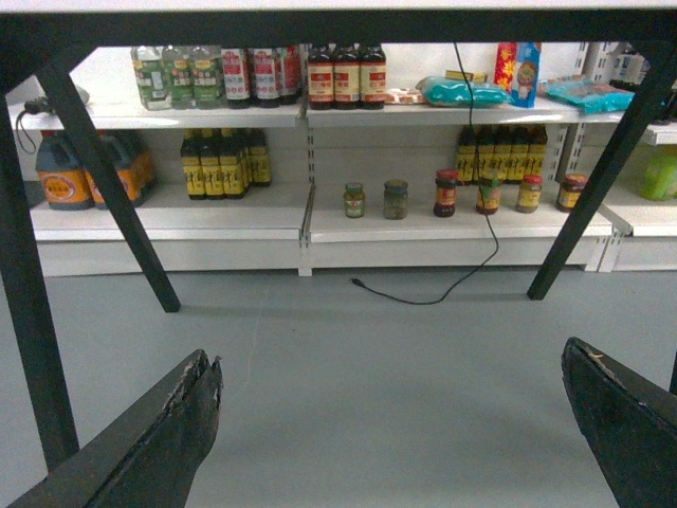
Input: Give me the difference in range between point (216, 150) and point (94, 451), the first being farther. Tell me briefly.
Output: Just about 4.2 ft.
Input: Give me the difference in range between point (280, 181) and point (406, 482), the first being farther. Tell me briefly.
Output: Just about 2.7 ft.
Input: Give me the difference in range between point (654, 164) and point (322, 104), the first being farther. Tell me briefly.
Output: Just about 0.7 ft.
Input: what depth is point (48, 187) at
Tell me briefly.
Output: Roughly 4.3 ft from the viewpoint.
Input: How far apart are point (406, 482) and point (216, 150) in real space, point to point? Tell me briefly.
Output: The distance is about 3.6 ft.
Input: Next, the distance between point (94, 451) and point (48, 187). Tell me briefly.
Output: ~5.0 ft
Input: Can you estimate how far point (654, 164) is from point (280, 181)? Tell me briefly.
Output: ~4.1 ft
